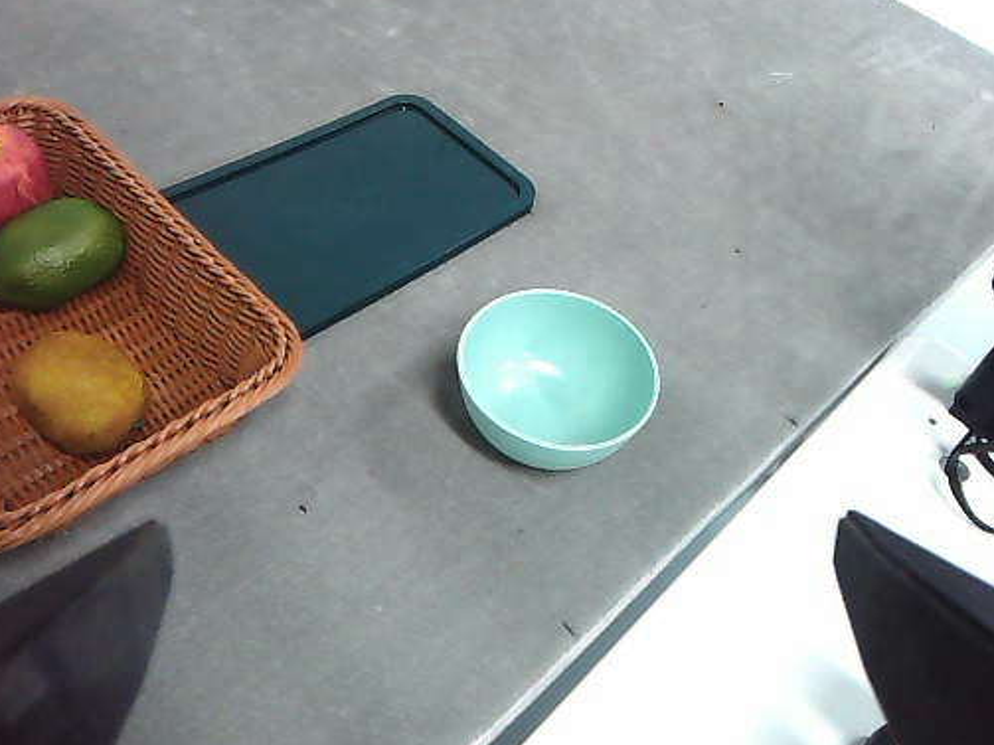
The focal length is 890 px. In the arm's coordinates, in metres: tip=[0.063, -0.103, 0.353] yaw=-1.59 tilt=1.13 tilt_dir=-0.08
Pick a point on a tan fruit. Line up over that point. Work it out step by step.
Tan fruit: pixel (78, 390)
Going straight down, the gripper lands: below the picture
Gap right in the picture ≈ -0.188 m
Gap up in the picture ≈ 0.232 m
Picture right, in the arm's axes = (cos(yaw), sin(yaw)) = (cos(-1.59), sin(-1.59)) = (-0.019, -1.000)
Picture up, in the arm's axes = (-sin(yaw), cos(yaw)) = (1.000, -0.019)
Move = gap right × picture right + gap up × picture up = -0.188 × (-0.019, -1.000) + 0.232 × (1.000, -0.019) = (0.236, 0.184) m
Target = tip + move = (0.063, -0.103) + (0.236, 0.184) = (0.299, 0.081) m
Length of the move = √(0.236² + 0.184²) = 0.299 m
Lined up to begin with (within 0.02 m)? 0.299 ≥ 0.02, so no
